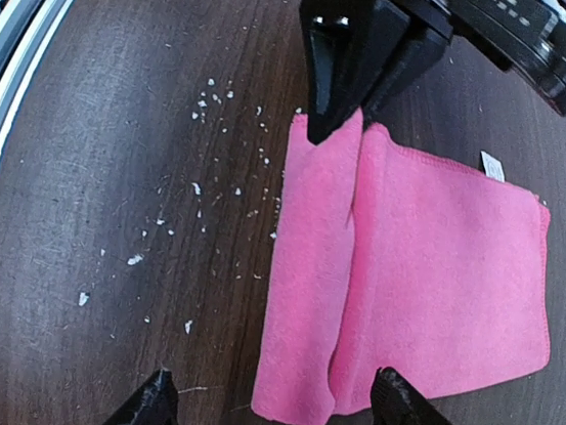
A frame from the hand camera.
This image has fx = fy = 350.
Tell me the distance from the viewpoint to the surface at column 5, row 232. 135 millimetres
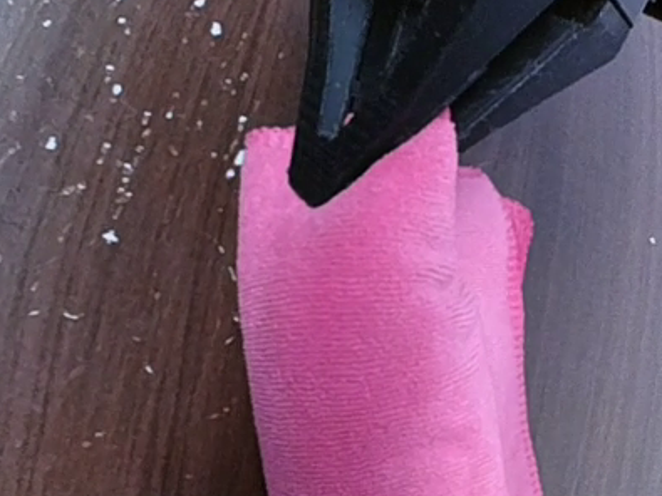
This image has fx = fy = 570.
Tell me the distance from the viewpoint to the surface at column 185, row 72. 153 millimetres
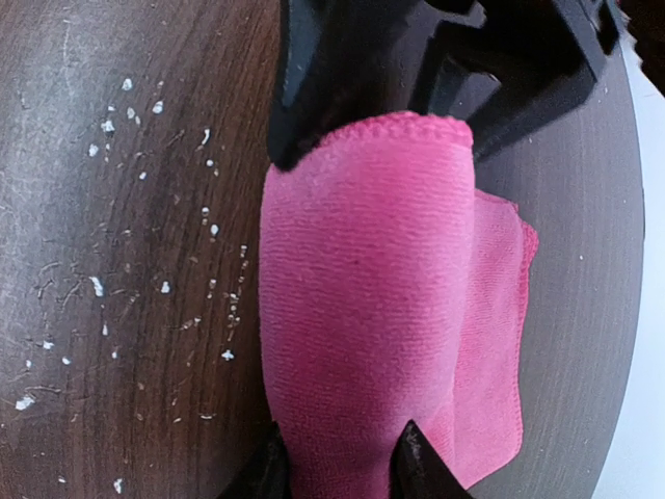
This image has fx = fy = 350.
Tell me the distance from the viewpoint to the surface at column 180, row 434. 96 millimetres
